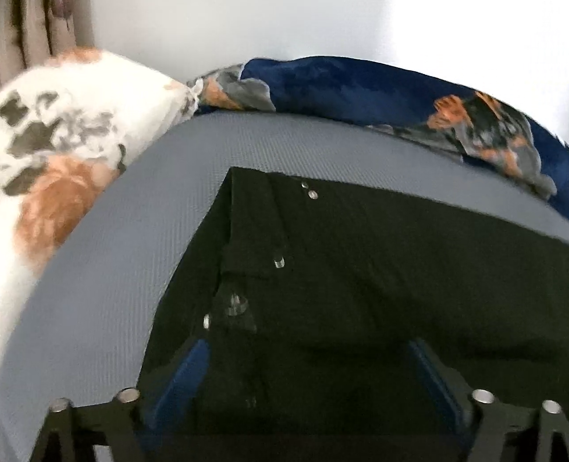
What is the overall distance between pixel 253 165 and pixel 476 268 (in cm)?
28.6

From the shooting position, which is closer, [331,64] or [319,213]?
[319,213]

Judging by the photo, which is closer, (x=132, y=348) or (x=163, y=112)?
(x=132, y=348)

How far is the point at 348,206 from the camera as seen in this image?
28.4cm

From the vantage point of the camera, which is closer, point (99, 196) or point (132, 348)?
point (132, 348)

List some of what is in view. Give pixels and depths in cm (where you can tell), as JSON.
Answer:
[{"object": "dark blue floral blanket", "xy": [371, 93], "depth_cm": 36.6}, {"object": "grey mattress", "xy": [103, 297], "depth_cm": 21.4}, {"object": "white floral pillow", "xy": [38, 162]}]

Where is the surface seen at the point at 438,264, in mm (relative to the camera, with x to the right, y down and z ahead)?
(146, 29, 228)

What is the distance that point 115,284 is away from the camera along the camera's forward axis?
0.223m

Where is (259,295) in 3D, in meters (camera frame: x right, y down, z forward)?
(-0.019, 0.048, 0.201)

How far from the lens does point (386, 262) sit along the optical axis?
0.231 m

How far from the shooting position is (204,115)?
45.4cm

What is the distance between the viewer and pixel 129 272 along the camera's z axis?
233 mm

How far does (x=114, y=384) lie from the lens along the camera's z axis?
0.162m

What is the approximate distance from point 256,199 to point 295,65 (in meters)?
0.280

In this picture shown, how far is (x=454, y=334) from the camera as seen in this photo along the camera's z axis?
17.1 cm

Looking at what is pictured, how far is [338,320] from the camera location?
0.622 feet

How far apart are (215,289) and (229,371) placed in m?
0.068

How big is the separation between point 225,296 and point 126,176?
258mm
